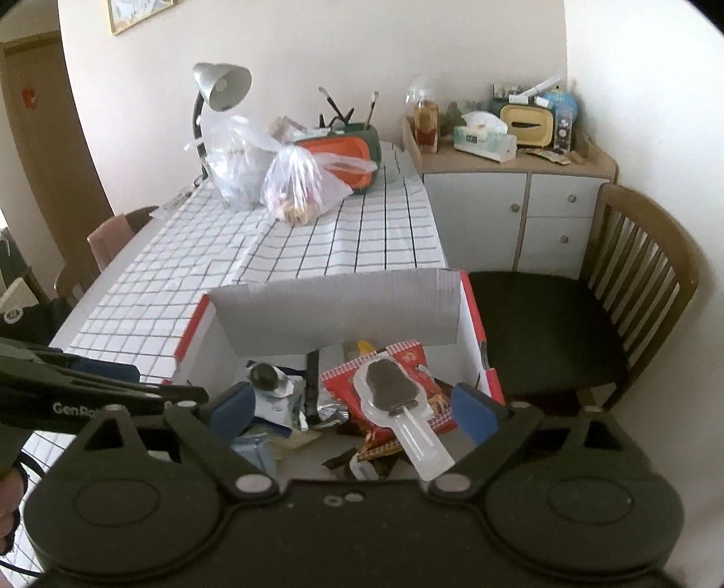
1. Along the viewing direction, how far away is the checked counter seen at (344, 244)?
About 22.4 in.
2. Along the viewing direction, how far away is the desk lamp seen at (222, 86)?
About 25.8 in.
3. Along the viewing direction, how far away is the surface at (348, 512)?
About 2.0 in.
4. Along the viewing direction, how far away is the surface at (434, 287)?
About 12.9 in.
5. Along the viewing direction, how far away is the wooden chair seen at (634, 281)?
About 25.8 in.
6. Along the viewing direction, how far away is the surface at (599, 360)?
About 26.2 in.
